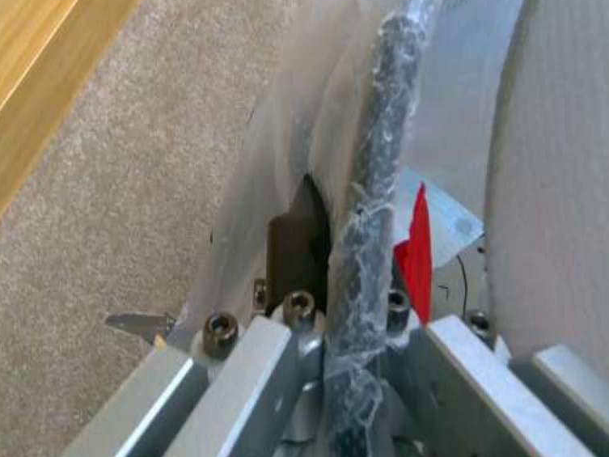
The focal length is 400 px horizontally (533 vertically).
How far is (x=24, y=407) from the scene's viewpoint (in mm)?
356

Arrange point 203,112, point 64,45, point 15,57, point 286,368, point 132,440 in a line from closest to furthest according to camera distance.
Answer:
point 132,440, point 286,368, point 15,57, point 64,45, point 203,112

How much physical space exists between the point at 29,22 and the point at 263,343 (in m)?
0.40

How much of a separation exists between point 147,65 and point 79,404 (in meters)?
0.30

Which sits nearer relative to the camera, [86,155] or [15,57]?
[15,57]

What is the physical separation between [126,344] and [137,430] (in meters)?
0.36

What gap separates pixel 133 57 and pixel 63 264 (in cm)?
20.9

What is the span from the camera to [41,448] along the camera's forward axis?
352 millimetres

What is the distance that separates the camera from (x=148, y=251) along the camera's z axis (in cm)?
42.3

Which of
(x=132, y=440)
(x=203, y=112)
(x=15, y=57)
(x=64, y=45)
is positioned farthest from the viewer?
(x=203, y=112)

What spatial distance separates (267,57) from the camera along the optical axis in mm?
526

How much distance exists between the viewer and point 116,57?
46.7 cm

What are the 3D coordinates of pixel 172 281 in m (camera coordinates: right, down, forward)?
(-0.145, 0.043, 0.423)

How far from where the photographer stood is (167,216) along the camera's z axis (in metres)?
0.44

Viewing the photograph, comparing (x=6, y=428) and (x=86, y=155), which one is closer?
(x=6, y=428)

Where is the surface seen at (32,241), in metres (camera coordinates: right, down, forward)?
(-0.285, 0.010, 0.393)

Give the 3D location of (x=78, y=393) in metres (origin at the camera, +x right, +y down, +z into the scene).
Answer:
(-0.221, 0.121, 0.371)

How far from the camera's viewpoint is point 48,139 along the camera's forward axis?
16.44 inches

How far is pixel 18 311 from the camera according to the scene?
37.3 centimetres

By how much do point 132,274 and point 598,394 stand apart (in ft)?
1.36

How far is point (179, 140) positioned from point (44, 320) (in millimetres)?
204

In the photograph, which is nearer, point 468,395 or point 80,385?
point 468,395

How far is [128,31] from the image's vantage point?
1.577 feet
